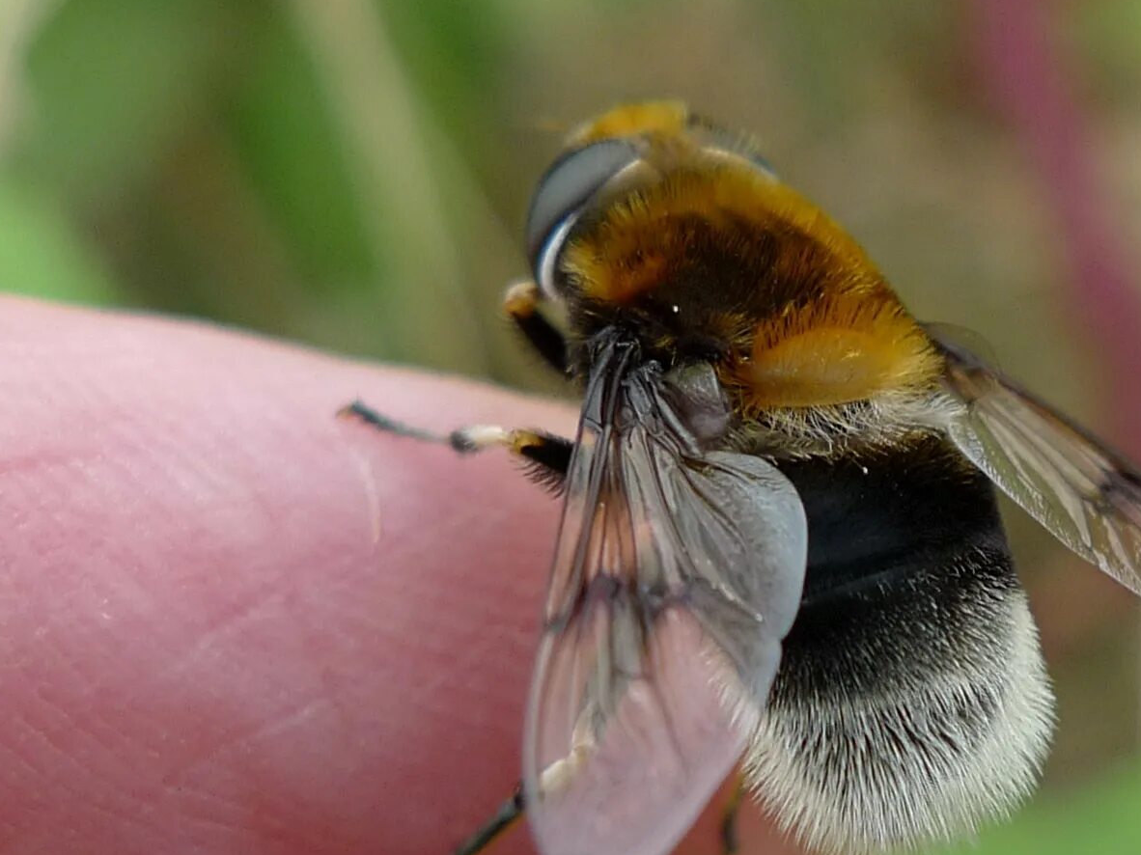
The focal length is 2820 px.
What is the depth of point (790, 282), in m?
0.05
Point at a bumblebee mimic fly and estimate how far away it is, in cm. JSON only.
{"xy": [795, 529], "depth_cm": 4.9}
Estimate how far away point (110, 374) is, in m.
0.05
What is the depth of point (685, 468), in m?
0.05
